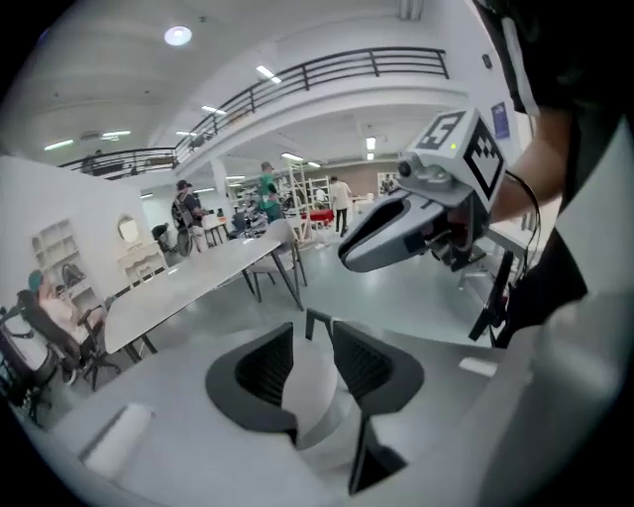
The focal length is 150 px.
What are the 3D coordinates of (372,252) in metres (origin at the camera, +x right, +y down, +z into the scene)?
(0.050, 0.000, 0.117)

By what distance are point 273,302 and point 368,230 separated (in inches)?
63.17

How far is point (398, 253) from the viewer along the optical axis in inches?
4.42

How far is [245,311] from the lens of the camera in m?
1.483

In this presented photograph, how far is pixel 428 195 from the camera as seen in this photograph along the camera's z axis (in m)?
0.103

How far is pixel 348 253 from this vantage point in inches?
5.28

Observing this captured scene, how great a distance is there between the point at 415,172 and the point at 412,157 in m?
0.015

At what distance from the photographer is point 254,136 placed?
262.9 centimetres

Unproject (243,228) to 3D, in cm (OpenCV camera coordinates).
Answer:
(-173.8, -59.7, 353.0)

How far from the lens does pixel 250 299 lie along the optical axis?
5.438 ft

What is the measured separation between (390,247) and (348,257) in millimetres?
38

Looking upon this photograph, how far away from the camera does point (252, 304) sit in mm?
1571

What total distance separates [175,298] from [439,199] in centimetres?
90.2

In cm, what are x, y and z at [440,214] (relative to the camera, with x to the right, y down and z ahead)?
(9.6, -2.8, 9.0)

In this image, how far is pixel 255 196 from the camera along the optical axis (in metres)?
3.563

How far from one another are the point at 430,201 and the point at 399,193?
4.5 cm

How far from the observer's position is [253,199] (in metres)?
3.596
